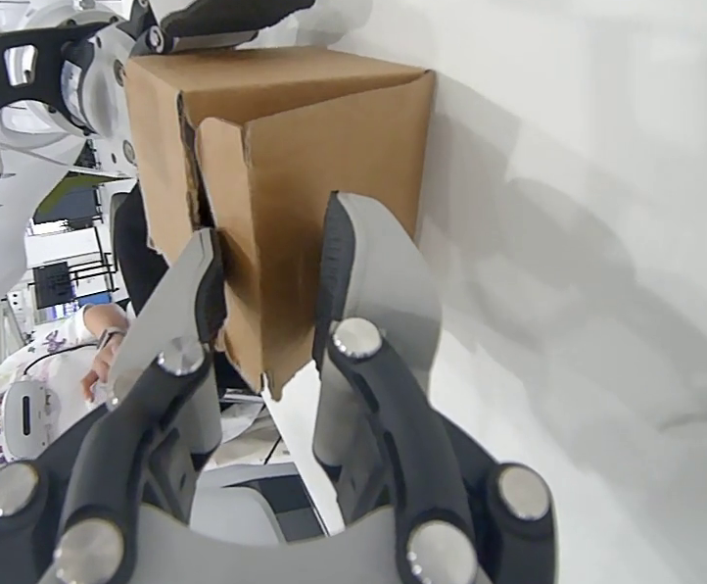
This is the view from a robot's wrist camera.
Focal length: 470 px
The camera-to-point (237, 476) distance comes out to 59.8 cm.
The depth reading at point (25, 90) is 20.3 cm.
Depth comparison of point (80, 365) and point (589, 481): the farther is point (80, 365).
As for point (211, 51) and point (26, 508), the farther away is point (211, 51).
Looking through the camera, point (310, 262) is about 12.8 cm away.
